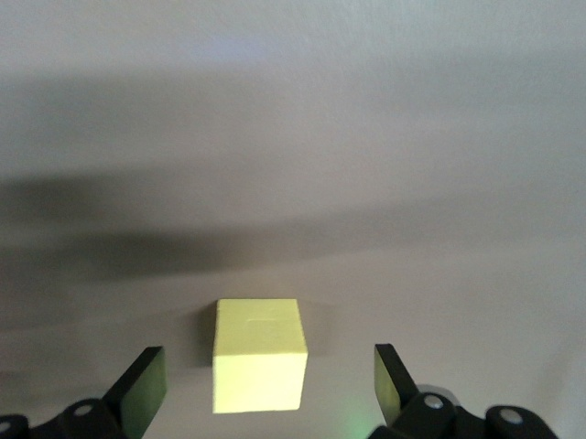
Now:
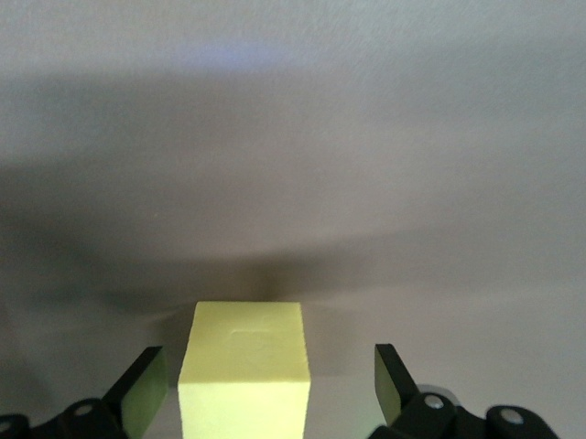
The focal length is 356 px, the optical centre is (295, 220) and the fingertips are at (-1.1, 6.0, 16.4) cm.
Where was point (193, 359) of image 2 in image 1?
[222, 339]
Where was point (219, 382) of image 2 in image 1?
[242, 354]
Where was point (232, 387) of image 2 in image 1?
[253, 356]
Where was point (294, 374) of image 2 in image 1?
[295, 348]
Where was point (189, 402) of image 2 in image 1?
[221, 369]
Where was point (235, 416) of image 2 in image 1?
[255, 377]
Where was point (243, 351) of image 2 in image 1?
[259, 332]
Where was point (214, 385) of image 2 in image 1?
[239, 356]
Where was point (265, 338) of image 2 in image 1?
[272, 325]
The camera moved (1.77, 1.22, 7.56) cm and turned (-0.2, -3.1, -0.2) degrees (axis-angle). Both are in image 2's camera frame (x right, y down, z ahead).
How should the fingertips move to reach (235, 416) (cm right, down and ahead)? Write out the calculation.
In image 1: (255, 377)
Lens distortion: small
Without the rotation = (255, 377) rotated by (0.2, 3.1, 0.2) degrees = (274, 375)
Parallax in y = 375 - 416 = -41 px
Pixels from centre = 375 - 220 = 155 px
Depth = (focal length · move down - pixels from centre · move ahead) / parallax = (356 · 1.22 - 155 · 7.56) / (-41) = (434.32 - 1171.8) / (-41) = -737.48 / (-41) = 18.0 cm
Right of the camera = (x - centre x) · depth / focal length = (235 - 295) · 18.0 / 356 = -3.0 cm
Down from the camera = (y - centre y) · depth / focal length = (416 - 220) · 18.0 / 356 = 9.9 cm
From the fingertips = (right, down, depth) - fingertips = (-3.0, 9.9, 18.0) - (-1.1, 6.0, 16.4) = (-1.9, 3.9, 1.6) cm
Between the fingers? no
